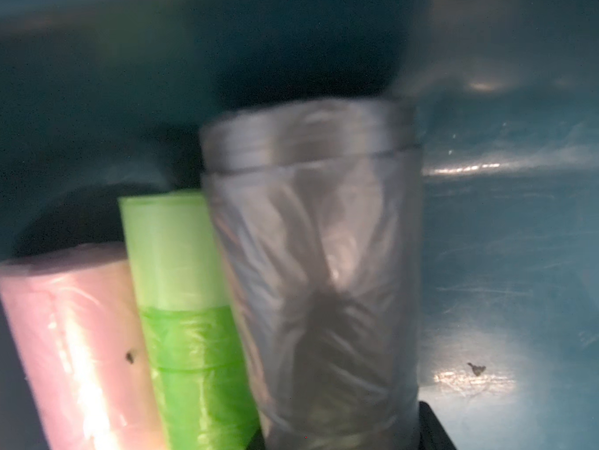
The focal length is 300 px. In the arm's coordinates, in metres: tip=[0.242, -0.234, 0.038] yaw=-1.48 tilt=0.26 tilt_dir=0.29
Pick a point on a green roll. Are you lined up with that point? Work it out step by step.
Green roll: at (206, 406)
Going straight down, the gripper lands at: (347, 364)
Offset right in the picture ≈ -0.038 m
Offset up in the picture ≈ 0.012 m (as if seen from straight overhead; perspective puts the point's pixel below the landing spot)
Picture right, in the arm's axes = (cos(yaw), sin(yaw)) = (cos(-1.48), sin(-1.48)) = (0.091, -0.996)
Picture up, in the arm's axes = (-sin(yaw), cos(yaw)) = (0.996, 0.091)
Move = offset right × picture right + offset up × picture up = -0.038 × (0.091, -0.996) + 0.012 × (0.996, 0.091) = (0.008, 0.039) m
Target = tip + move = (0.242, -0.234) + (0.008, 0.039) = (0.250, -0.195) m
Distance to move = √(0.008² + 0.039²) = 0.040 m
Lined up (within 0.02 m)? 0.040 ≥ 0.02, so no
